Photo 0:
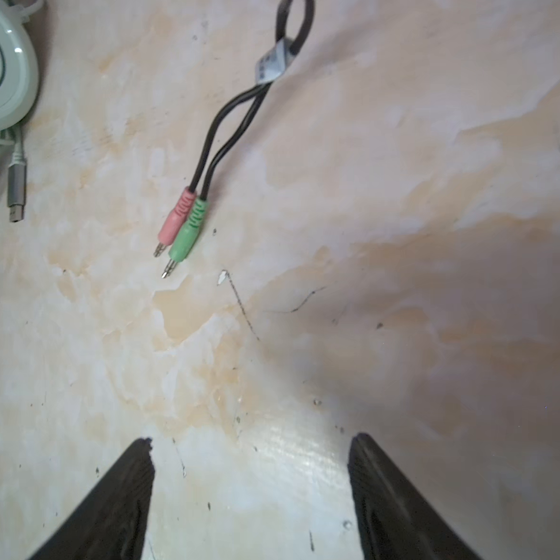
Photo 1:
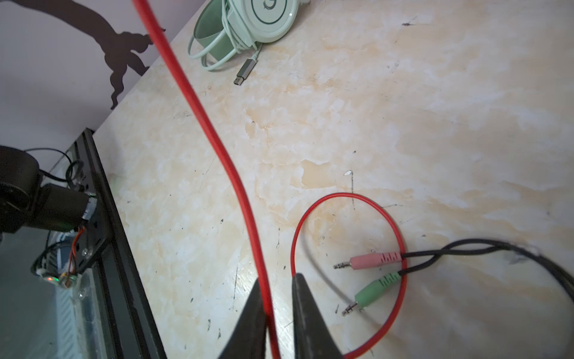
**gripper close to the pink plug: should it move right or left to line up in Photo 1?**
right

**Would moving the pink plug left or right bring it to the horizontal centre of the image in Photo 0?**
right

